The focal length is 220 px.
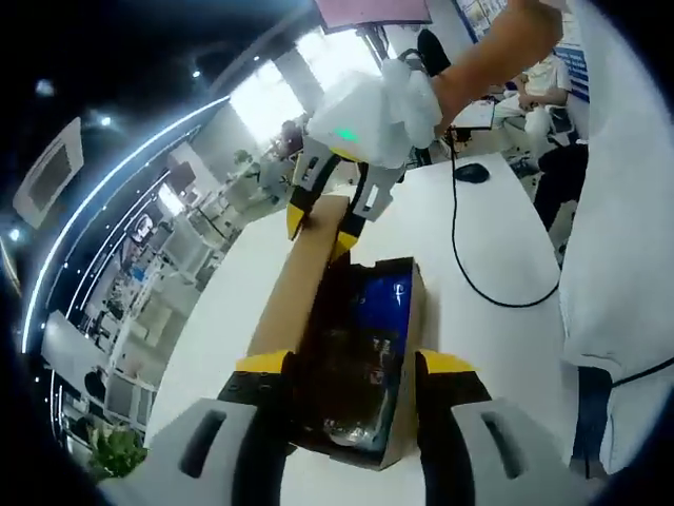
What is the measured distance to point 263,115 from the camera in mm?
4067

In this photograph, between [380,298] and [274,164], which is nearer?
[380,298]

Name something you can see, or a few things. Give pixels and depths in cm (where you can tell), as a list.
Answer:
- open cardboard shoe box (412, 353)
- black cable (461, 268)
- mouse (470, 173): 48.9 cm
- shiny blue soft packet (385, 304): 32.5 cm
- white table (495, 221): 38.9 cm

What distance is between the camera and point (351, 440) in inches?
7.98

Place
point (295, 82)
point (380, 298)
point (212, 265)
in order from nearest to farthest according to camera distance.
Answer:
1. point (380, 298)
2. point (212, 265)
3. point (295, 82)

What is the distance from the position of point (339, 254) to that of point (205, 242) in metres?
2.373

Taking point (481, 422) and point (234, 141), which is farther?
point (234, 141)

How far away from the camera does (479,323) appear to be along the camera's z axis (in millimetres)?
288

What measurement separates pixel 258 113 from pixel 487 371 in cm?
559.8

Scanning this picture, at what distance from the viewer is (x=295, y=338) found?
158 mm

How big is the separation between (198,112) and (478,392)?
5.487m

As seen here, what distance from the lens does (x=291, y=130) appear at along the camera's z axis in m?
3.064

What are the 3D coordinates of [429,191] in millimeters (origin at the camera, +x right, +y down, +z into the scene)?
(215, -177, 559)

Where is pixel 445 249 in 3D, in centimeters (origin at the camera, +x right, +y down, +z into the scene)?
(19.0, -1.5, 41.2)

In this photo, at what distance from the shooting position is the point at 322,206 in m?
0.259

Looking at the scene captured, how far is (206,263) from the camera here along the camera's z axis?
2.040 meters

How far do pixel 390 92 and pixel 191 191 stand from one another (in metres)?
3.555

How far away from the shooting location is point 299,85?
3580mm
